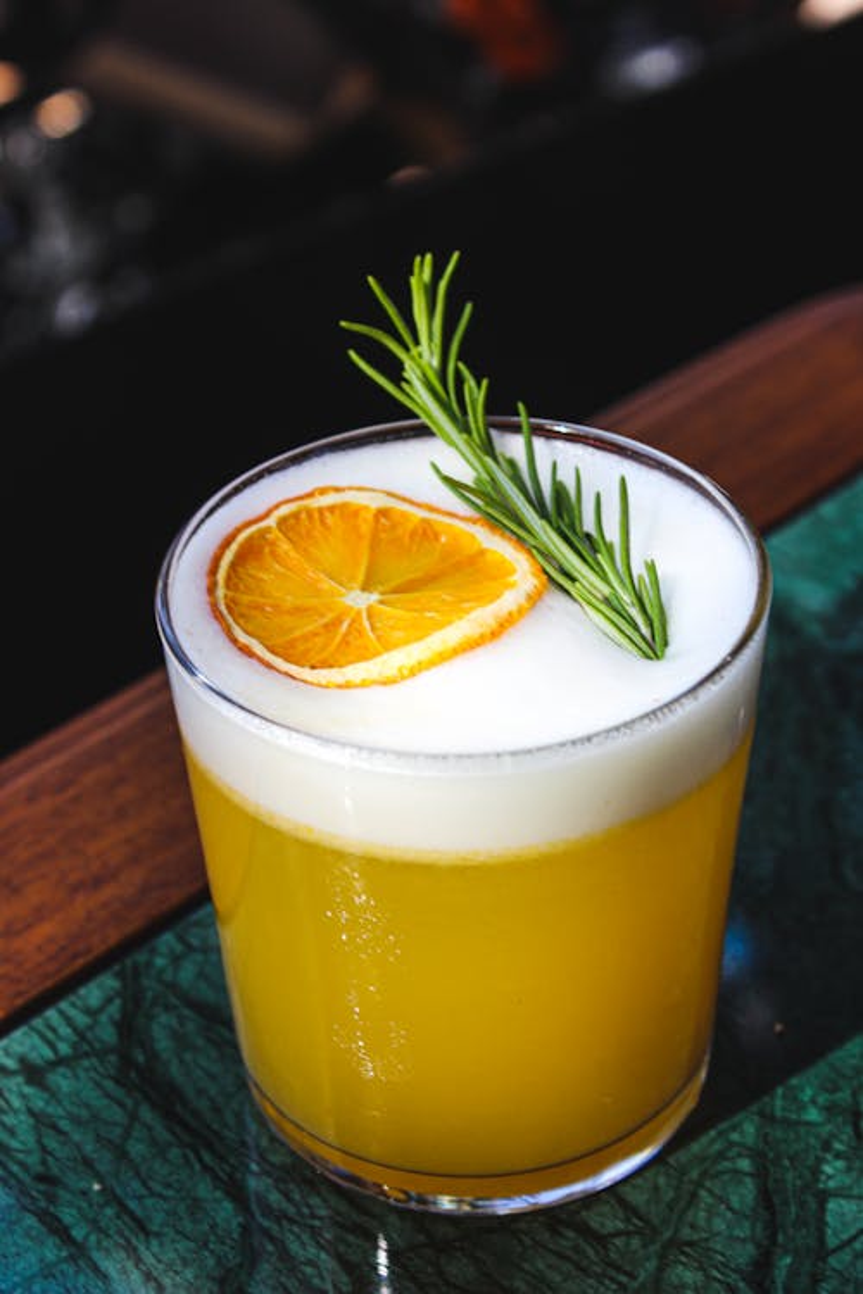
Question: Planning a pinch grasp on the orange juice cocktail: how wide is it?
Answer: To fit around the orange juice cocktail, the fingers should spread 7.3 cm.

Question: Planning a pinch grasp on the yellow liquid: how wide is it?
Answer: To fit around the yellow liquid, the fingers should spread 6.9 cm.

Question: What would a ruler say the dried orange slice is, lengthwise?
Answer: The overall length of the dried orange slice works out to 4.7 cm.

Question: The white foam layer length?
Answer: The real-world length of the white foam layer comes to approximately 7.8 cm.

